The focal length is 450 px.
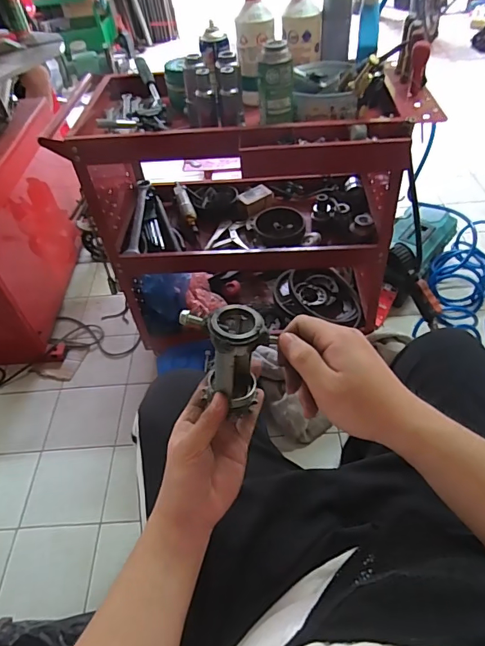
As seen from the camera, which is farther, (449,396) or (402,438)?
(449,396)

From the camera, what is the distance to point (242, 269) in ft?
5.02

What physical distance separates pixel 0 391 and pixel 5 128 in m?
0.83

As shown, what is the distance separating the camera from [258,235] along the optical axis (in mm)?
1191

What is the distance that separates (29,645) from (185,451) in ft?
1.72

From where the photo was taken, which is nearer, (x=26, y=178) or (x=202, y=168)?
(x=26, y=178)

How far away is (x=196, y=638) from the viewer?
0.44 meters

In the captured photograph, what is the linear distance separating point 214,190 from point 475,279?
852mm

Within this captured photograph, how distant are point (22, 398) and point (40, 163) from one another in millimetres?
966

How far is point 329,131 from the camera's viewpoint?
0.83 metres

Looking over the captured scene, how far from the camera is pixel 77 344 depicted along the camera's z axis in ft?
4.98

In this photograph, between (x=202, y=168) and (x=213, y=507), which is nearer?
(x=213, y=507)

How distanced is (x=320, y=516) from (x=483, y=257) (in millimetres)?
1264

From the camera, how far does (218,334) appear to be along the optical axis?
1.274ft

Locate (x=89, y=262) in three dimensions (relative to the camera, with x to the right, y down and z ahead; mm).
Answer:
(-628, -247, 1844)

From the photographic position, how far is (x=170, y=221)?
1296 millimetres

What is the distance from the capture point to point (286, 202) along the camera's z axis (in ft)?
4.30

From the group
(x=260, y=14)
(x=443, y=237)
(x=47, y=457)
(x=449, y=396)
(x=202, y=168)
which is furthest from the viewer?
(x=202, y=168)

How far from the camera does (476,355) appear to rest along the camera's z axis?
0.65 meters

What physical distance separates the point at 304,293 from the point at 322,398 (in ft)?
3.54

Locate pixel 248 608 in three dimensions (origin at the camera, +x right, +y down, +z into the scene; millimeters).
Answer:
(6, 278, 435)

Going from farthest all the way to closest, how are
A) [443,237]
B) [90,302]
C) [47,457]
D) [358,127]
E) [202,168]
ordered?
[202,168] > [90,302] > [443,237] > [47,457] > [358,127]

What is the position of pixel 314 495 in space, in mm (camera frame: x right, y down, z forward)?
(87, 208, 538)
